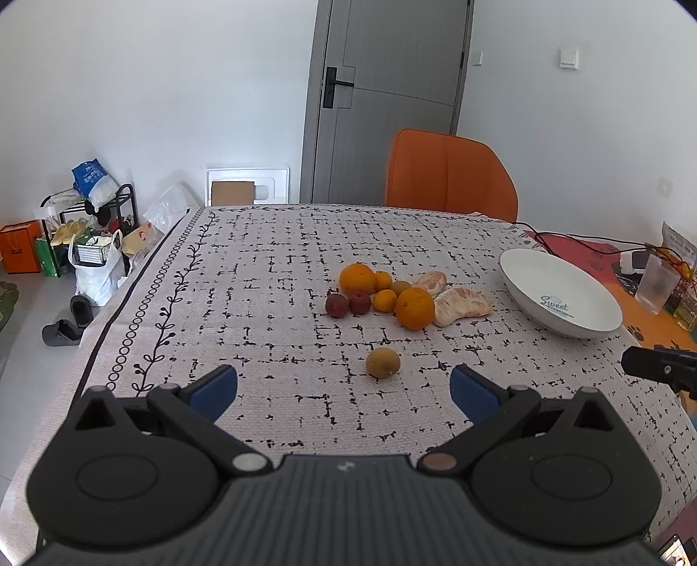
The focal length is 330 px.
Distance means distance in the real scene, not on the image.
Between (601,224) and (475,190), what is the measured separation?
1.562ft

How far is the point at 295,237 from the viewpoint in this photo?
476 millimetres

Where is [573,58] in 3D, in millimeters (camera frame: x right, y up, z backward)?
(854, 875, -744)

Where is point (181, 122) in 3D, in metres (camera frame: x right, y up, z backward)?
(-0.891, 0.906, -1.416)

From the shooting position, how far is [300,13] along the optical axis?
1.21 m

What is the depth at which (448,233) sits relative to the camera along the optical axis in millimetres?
550

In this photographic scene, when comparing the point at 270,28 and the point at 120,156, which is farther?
the point at 120,156

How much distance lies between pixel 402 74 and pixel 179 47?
1.23m

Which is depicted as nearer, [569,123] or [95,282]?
[569,123]

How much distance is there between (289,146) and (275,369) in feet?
5.30

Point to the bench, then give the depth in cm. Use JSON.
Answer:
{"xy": [269, 270], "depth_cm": 38.5}

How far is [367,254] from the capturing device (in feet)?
1.45

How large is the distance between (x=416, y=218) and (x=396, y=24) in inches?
58.64

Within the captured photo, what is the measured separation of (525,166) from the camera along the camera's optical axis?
1185 millimetres

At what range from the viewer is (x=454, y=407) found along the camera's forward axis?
0.798 ft

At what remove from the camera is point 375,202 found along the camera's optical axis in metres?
1.86

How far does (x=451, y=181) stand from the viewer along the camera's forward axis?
0.92 meters

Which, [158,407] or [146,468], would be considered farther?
[158,407]
